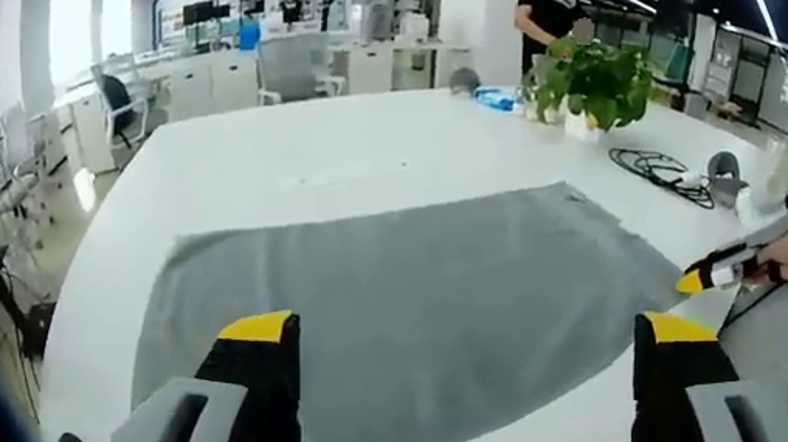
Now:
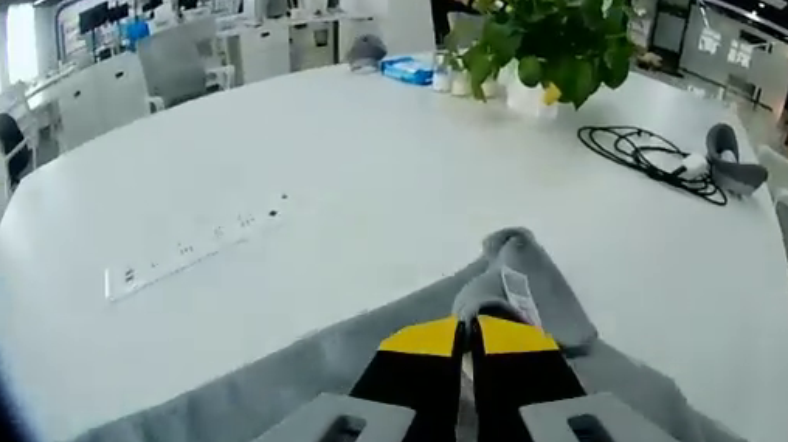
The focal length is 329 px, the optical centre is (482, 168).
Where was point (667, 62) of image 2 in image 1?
[747, 113]
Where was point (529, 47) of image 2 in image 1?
[576, 87]
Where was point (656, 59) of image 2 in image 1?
[736, 109]
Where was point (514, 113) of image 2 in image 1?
[567, 135]
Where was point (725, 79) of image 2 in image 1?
out of view
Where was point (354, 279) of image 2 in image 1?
[447, 197]
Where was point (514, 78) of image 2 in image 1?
[566, 108]
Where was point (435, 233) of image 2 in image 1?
[495, 186]
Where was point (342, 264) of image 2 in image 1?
[441, 191]
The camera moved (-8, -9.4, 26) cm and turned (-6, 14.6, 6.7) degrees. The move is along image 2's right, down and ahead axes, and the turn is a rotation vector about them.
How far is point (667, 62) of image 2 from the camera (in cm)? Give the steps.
Match in image 1: (747, 113)
Lens distortion: too large to triangulate
Depth: about 498.8 cm
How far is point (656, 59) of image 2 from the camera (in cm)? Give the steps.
Match in image 1: (736, 109)
Lens distortion: too large to triangulate
Depth: about 493.4 cm
